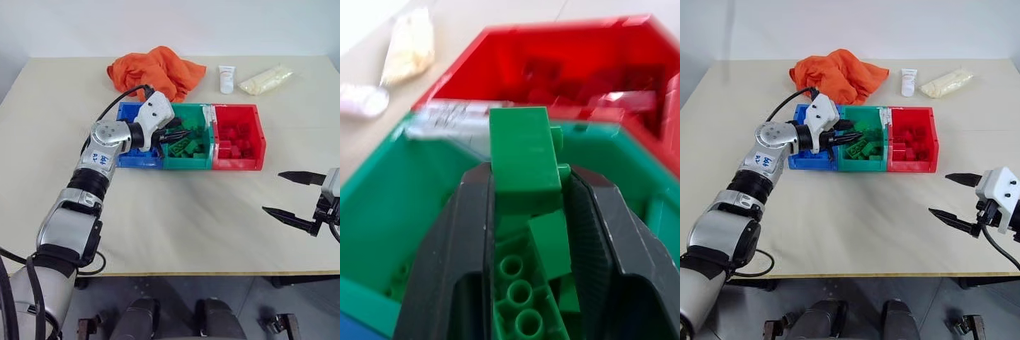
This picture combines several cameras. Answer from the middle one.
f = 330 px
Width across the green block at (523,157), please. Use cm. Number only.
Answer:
1.8
